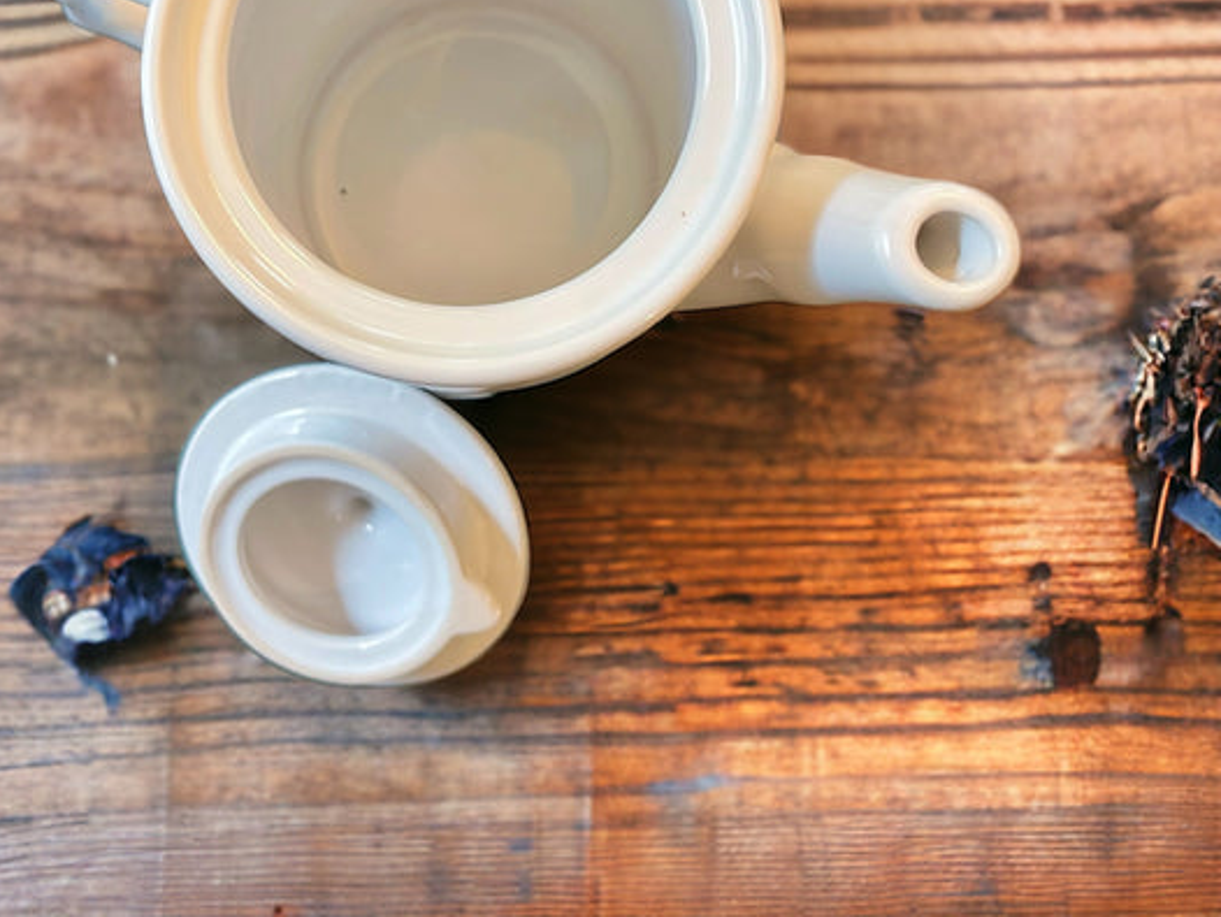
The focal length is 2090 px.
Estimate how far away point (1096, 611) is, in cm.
44.5
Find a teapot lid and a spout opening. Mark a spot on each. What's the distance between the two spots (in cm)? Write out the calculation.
Teapot lid: at (351, 525), depth ≈ 43.1 cm
Spout opening: at (959, 247), depth ≈ 37.4 cm
Difference in the image plane ≈ 12.7 cm
Depth difference = 43.1 - 37.4 = 5.7 cm
Total distance = sqrt(difference in the image plane^2 + depth difference^2) = sqrt(12.7^2 + 5.7^2) = 13.9 cm
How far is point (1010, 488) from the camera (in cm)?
44.9
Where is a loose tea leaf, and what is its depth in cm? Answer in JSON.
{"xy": [98, 593], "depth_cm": 44.2}
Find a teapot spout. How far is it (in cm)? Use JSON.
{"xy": [862, 240], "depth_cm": 36.9}
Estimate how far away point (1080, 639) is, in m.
0.444
